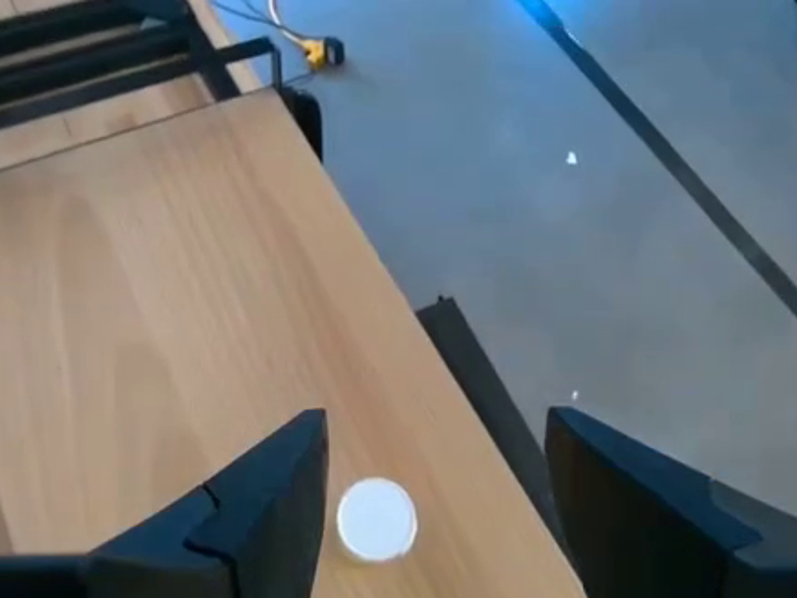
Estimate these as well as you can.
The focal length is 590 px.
In the left-right direction, the white cap at (375, 505) is displaced from the claw by 0.015 m left.
The distance from the camera to the white cap at (375, 505) is 0.194 m.
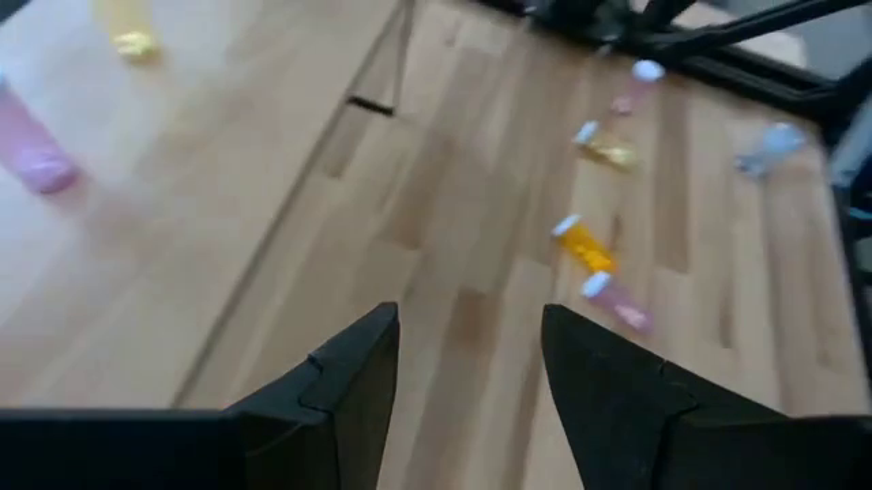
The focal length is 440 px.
In the left-right direction, the bottle at (570, 232) is displaced from the claw by 0.114 m right.
The distance from the camera to the bottle at (570, 232) is 0.422 m.
